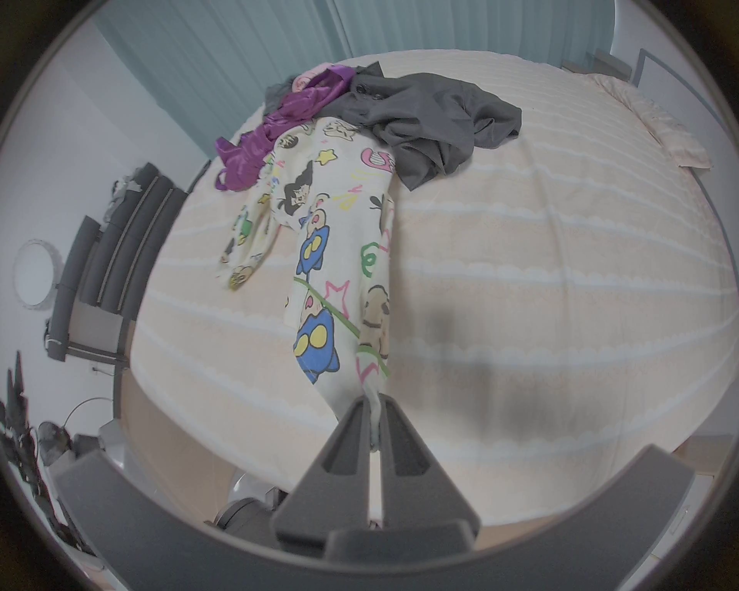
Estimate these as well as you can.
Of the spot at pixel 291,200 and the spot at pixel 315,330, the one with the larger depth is the spot at pixel 291,200.
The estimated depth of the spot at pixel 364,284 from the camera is ten centimetres.
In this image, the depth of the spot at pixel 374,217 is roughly twelve centimetres.
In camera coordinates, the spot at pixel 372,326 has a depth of nine centimetres.
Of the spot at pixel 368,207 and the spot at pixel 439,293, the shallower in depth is the spot at pixel 368,207.
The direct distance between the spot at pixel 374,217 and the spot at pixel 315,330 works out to eight centimetres.
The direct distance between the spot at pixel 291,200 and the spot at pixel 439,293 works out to nineteen centimetres.
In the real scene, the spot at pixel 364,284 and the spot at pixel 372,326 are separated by two centimetres, point to point.
